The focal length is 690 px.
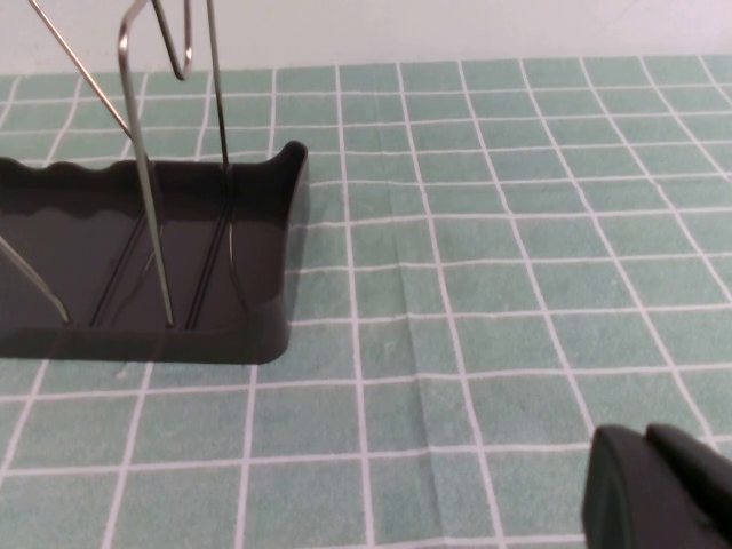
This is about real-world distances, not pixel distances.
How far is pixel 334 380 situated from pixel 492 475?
80 mm

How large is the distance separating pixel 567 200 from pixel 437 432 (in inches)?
7.67

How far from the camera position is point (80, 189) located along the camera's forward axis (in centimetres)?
42.1

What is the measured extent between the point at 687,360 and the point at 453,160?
0.646ft

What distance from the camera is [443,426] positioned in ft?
0.953

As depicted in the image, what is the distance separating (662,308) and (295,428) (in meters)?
0.192

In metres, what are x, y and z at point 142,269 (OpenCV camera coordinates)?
(-0.118, -0.011, 0.370)

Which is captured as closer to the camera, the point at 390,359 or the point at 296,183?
the point at 390,359

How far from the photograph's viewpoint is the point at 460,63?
553mm

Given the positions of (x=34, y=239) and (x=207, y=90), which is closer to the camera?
(x=34, y=239)

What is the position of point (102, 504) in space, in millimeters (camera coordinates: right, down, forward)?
(-99, 81, 264)

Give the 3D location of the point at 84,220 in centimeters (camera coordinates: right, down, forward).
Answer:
(-16.1, -4.0, 40.1)

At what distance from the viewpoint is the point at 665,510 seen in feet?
0.289

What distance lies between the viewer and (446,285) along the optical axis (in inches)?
14.13

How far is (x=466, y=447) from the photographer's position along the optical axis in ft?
0.926

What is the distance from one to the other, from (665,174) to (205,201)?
285 millimetres

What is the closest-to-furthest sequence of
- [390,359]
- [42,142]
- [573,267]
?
[390,359] < [573,267] < [42,142]

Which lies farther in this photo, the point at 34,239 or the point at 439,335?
the point at 34,239

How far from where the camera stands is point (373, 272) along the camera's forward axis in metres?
0.366

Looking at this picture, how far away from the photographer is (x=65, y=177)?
1.379 ft

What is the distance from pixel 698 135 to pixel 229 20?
34.4cm

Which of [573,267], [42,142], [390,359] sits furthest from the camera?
[42,142]

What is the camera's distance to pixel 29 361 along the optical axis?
319 millimetres
